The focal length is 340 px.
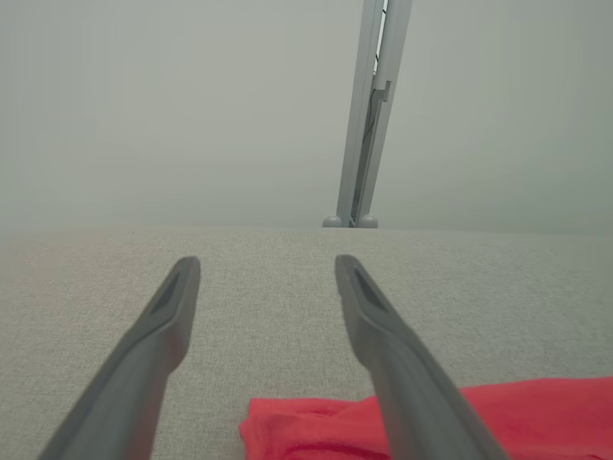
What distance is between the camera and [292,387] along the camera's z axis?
0.212 metres

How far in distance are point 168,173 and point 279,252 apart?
0.410 m

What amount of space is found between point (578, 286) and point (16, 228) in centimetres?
98.9

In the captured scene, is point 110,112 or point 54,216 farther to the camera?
point 54,216

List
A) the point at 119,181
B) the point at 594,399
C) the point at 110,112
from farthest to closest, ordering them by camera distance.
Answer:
the point at 119,181 → the point at 110,112 → the point at 594,399

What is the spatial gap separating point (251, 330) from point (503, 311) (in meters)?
0.212

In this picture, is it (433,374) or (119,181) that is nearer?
(433,374)

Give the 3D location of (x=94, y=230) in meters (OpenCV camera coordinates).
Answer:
(-0.260, 0.000, 0.387)

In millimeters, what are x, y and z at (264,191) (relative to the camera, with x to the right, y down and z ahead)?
(-85, -77, 683)

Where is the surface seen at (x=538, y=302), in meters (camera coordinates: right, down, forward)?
(0.203, 0.064, 0.307)

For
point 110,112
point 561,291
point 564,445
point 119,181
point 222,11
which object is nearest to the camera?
point 564,445

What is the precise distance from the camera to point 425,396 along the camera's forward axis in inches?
2.49

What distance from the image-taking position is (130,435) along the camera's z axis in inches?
2.09

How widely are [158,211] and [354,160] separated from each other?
0.419 m

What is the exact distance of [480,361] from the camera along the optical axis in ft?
0.799

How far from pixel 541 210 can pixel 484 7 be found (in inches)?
16.31

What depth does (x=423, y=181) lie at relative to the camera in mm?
697

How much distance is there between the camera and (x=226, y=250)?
0.356 m

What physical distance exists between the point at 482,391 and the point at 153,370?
0.211 m

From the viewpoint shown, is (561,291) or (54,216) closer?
(561,291)

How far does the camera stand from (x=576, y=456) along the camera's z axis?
16.8 cm

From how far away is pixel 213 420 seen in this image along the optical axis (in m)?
0.189

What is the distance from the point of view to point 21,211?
0.678 metres
